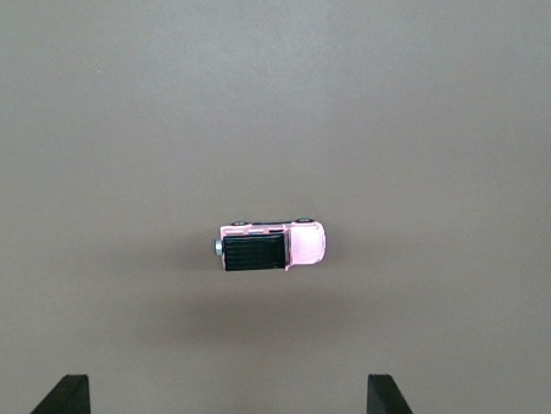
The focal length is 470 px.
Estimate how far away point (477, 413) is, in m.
0.63
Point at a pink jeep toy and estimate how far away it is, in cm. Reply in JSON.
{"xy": [249, 246], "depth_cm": 54.1}
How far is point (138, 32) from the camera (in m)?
0.55
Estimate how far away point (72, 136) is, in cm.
57.0
